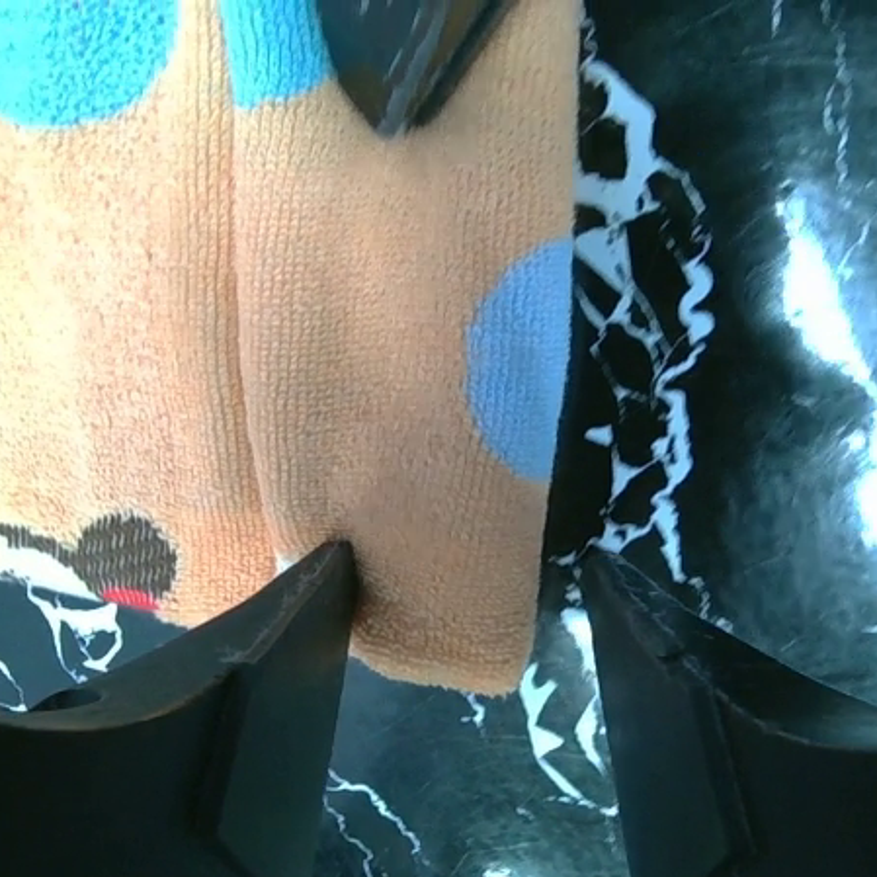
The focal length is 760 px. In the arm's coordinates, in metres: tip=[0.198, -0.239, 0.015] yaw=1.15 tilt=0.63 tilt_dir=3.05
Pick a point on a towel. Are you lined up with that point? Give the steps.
Towel: at (190, 331)
Spot straight below the gripper: (471, 574)
Gap right in the picture ≈ -0.053 m
Gap up in the picture ≈ 0.047 m
Picture right, in the arm's axes = (cos(yaw), sin(yaw)) = (cos(1.15), sin(1.15)) = (0.408, 0.913)
Picture up, in the arm's axes = (-sin(yaw), cos(yaw)) = (-0.913, 0.408)
Move = gap right × picture right + gap up × picture up = -0.053 × (0.408, 0.913) + 0.047 × (-0.913, 0.408) = (-0.065, -0.029) m
New position = tip + move = (0.198, -0.239) + (-0.065, -0.029) = (0.133, -0.268) m
Length of the move = √((-0.065)² + (-0.029)²) = 0.071 m
Lined up (within 0.02 m)? 0.071 ≥ 0.02, so no
